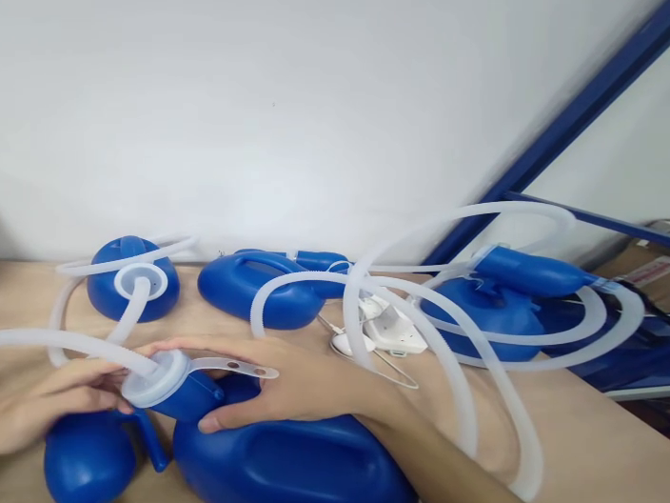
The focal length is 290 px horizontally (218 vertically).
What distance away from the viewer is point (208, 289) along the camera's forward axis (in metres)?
0.451

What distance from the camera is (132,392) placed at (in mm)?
166

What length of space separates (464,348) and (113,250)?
56.6cm

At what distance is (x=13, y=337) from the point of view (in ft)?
0.477

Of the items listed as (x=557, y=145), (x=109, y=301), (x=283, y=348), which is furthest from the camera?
(x=557, y=145)

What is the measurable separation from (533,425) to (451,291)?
251mm

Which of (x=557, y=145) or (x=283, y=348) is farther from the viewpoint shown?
(x=557, y=145)

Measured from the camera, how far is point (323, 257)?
0.642m

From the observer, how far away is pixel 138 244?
36.7cm

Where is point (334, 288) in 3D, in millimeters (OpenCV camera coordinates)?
(-1, 71, 461)

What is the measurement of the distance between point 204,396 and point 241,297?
0.823ft

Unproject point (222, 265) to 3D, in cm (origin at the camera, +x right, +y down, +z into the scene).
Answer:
(-17.0, 2.8, 45.0)

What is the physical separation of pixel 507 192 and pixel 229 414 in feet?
2.441

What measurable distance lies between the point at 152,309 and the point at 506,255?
529 millimetres

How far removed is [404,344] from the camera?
50.6cm

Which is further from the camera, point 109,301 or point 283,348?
point 109,301

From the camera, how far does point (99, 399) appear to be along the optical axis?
15.0 cm

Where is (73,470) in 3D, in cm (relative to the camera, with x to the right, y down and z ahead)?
(-18.6, 22.3, 15.0)

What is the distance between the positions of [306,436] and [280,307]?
0.768ft

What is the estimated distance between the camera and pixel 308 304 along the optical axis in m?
0.447

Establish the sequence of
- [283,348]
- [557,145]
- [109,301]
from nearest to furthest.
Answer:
[283,348], [109,301], [557,145]

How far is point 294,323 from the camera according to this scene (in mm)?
457

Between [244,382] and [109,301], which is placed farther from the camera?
[109,301]
